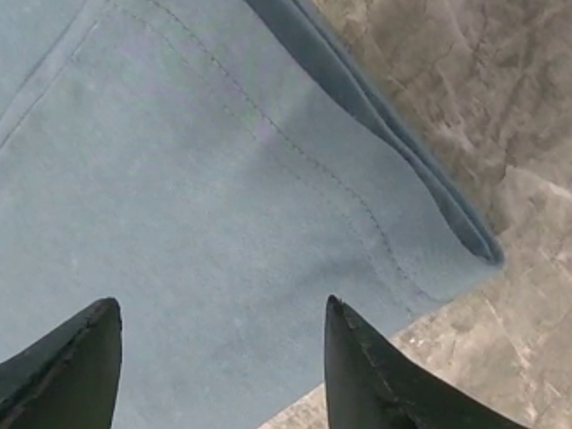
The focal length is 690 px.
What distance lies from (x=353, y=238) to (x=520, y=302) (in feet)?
0.160

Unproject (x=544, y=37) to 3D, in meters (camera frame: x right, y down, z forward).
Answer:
(0.061, -0.042, 0.166)

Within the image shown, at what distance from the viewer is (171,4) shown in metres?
0.179

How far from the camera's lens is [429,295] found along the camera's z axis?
0.191 m

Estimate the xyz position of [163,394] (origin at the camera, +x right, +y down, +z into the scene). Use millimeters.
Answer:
(-41, 60, 226)

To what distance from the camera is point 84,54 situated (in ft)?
0.618

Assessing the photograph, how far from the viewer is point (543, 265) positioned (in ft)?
0.610

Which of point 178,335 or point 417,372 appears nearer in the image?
point 417,372

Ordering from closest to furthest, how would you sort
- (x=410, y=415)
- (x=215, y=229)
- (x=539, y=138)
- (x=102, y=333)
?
1. (x=410, y=415)
2. (x=102, y=333)
3. (x=539, y=138)
4. (x=215, y=229)

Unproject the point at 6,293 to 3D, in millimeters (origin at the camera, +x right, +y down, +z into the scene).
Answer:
(-95, 27, 225)

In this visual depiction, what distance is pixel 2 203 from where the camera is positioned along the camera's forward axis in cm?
21.2

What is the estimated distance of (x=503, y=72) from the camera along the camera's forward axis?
171 millimetres

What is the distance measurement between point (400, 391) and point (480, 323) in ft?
0.358

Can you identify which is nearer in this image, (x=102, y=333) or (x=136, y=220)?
(x=102, y=333)

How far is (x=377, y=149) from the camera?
0.594 feet

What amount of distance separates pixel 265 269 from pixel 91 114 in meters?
0.067

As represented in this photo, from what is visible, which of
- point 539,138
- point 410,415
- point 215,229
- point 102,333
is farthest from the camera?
point 215,229

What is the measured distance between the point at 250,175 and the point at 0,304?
10.3 centimetres

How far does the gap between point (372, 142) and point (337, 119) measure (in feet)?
0.035

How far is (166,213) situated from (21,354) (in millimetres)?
97

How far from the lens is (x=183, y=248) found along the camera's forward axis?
20.5 centimetres

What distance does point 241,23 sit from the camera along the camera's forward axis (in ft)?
0.581

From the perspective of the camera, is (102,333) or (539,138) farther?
(539,138)
